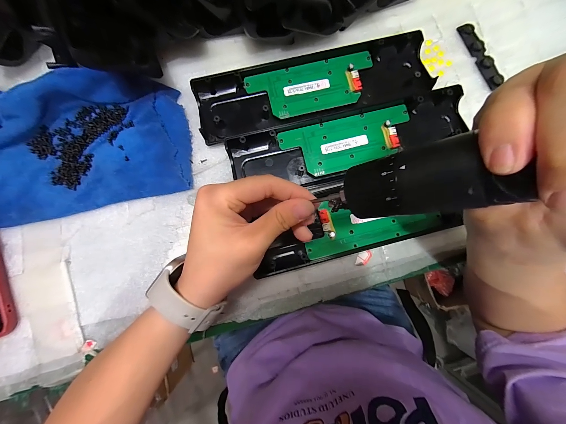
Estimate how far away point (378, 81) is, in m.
0.252
